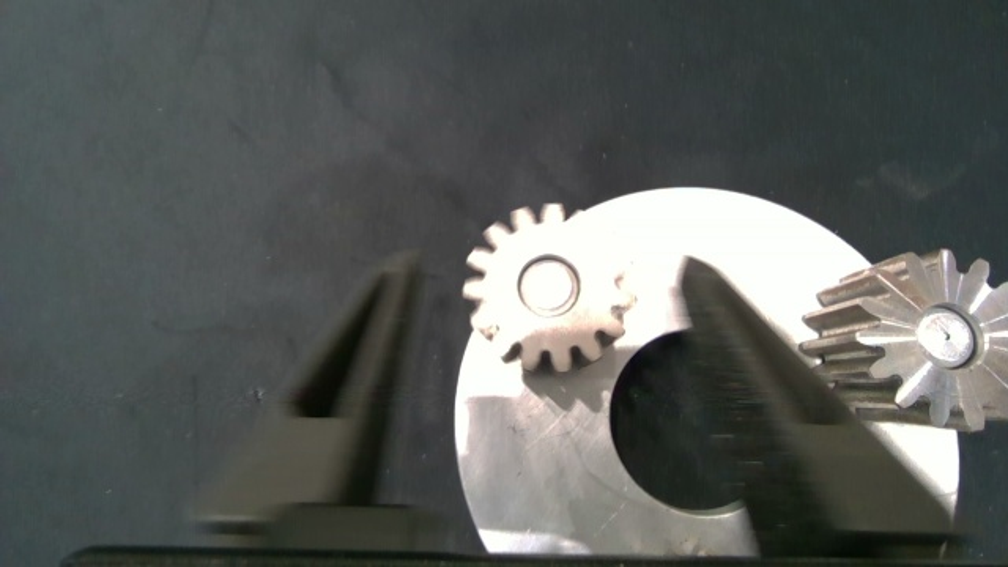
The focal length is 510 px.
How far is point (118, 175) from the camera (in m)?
0.18
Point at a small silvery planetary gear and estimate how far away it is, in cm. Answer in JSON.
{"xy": [552, 300], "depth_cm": 11.5}
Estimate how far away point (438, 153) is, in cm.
17.6
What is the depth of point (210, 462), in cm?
15.7
